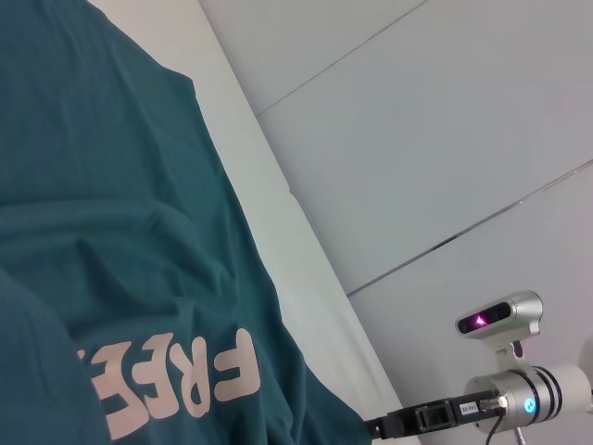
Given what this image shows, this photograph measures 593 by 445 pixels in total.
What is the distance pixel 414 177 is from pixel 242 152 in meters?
0.308

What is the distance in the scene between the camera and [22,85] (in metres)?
0.394

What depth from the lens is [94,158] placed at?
426 mm

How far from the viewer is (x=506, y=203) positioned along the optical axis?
897 mm

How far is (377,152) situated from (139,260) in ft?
2.168

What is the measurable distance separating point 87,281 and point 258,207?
16.90 inches

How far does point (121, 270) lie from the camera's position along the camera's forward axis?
36.6cm

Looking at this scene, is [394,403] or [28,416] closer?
[28,416]

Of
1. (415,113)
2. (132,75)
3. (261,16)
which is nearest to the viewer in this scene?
(132,75)

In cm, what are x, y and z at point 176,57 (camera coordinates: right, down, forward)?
(-15.8, -23.3, 78.5)

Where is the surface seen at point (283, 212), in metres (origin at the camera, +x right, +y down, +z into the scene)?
(-0.012, -0.020, 0.854)

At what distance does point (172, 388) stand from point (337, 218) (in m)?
0.664

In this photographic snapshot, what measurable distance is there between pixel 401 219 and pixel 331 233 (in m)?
0.125

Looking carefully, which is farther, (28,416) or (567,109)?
(567,109)

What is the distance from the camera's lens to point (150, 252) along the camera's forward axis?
0.412 m

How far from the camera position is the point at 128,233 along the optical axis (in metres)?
0.389

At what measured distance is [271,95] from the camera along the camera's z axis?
3.521 feet

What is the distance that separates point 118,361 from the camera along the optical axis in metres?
0.318

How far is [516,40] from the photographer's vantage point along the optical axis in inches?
36.39

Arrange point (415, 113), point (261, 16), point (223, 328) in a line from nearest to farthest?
point (223, 328) < point (415, 113) < point (261, 16)

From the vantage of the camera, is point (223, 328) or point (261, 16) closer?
point (223, 328)

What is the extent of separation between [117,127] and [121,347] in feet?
0.785

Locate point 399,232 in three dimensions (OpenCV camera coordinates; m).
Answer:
(0.183, 0.010, 0.951)
